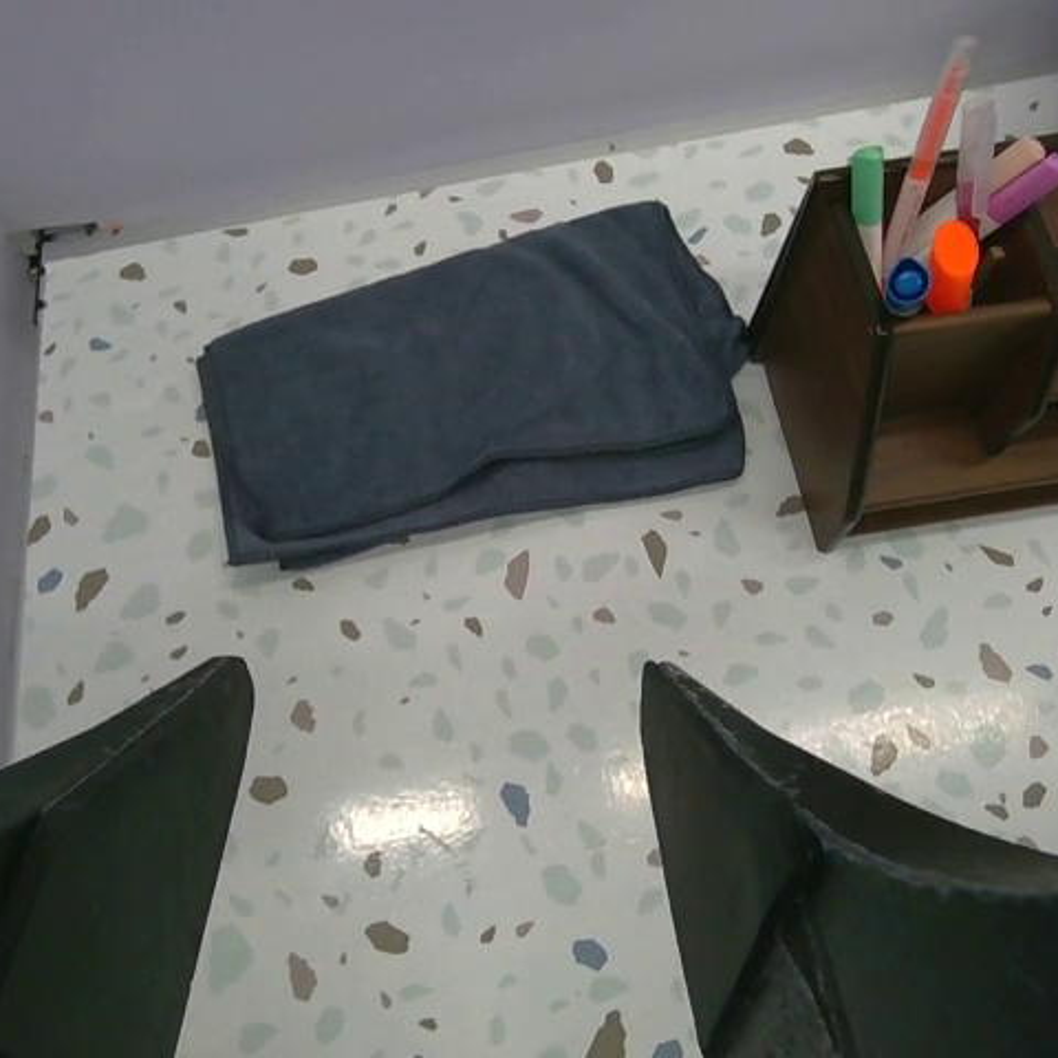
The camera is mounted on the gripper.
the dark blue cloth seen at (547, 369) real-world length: 31 cm
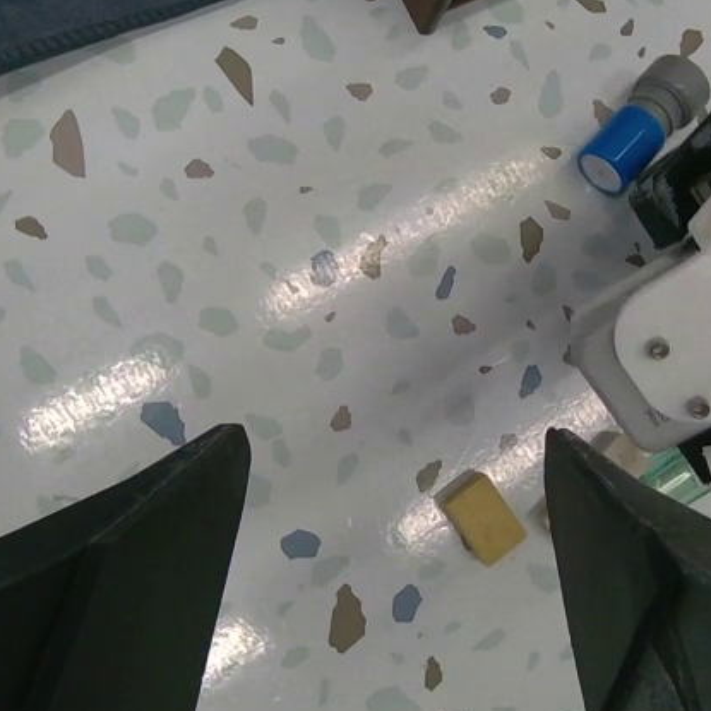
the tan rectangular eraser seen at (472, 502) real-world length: 4 cm
